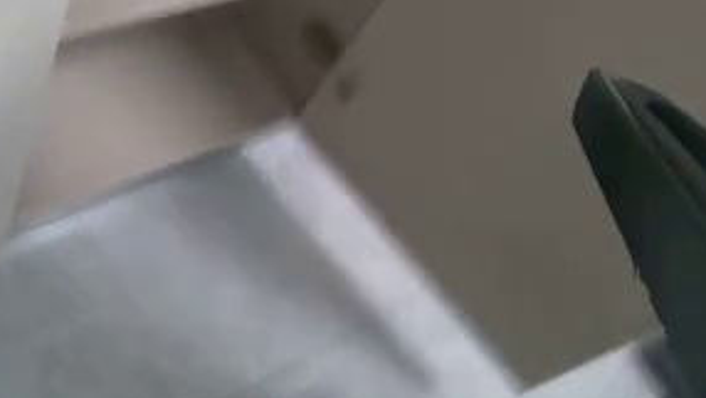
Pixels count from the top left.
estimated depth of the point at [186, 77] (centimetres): 88.4
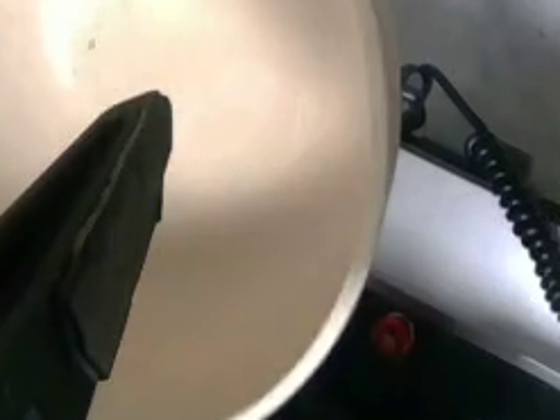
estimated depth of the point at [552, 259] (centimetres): 44.6
